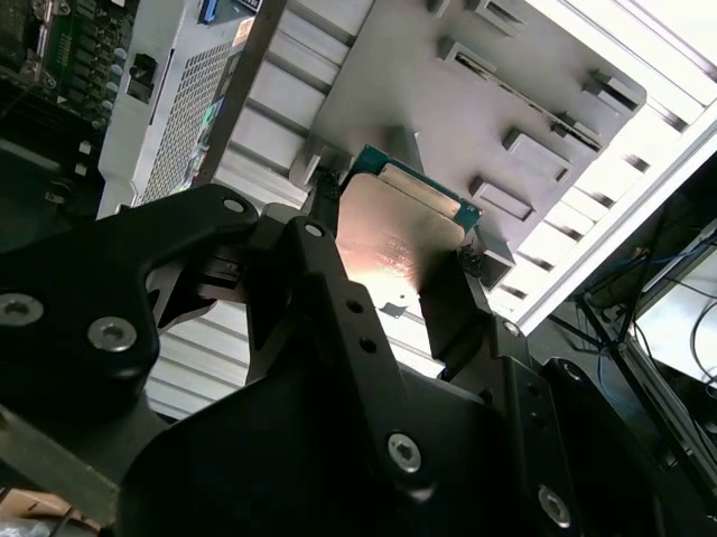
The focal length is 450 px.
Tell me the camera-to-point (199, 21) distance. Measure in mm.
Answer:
195
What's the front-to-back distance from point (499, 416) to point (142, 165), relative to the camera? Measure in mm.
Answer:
131
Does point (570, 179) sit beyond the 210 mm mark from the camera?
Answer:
Yes
